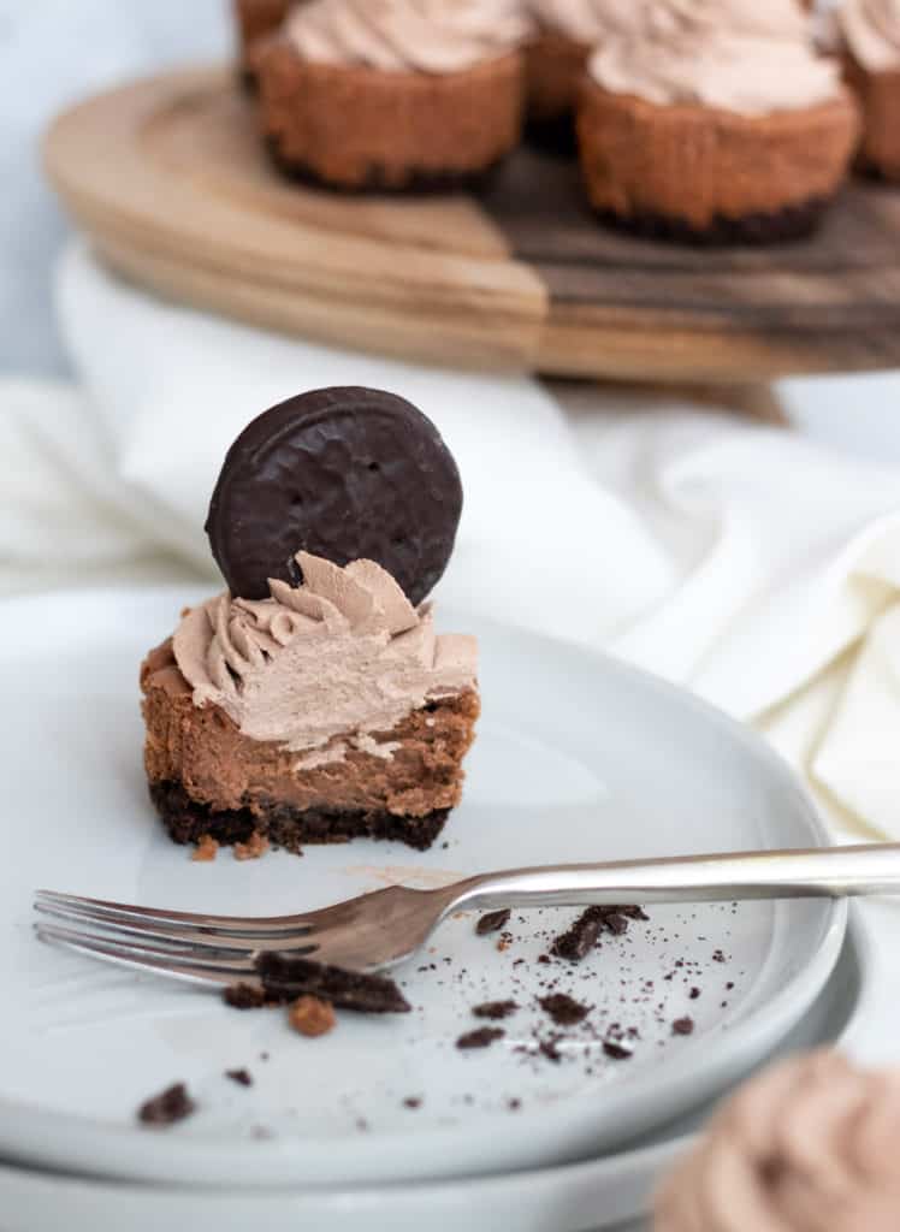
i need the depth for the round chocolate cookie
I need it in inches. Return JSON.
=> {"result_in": 15.2}
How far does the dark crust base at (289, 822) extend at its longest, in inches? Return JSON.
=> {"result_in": 1.8}
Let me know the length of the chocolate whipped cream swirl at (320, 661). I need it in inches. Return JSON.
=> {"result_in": 1.9}
